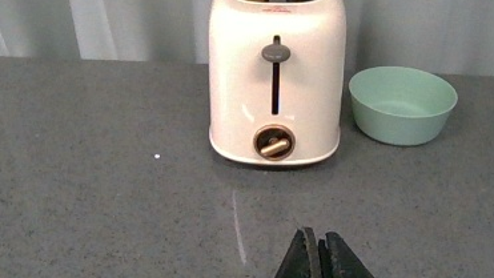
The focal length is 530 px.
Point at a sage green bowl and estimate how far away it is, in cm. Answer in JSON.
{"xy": [404, 104], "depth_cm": 65.3}
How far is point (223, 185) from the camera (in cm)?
52.1
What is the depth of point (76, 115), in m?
0.639
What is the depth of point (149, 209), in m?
0.490
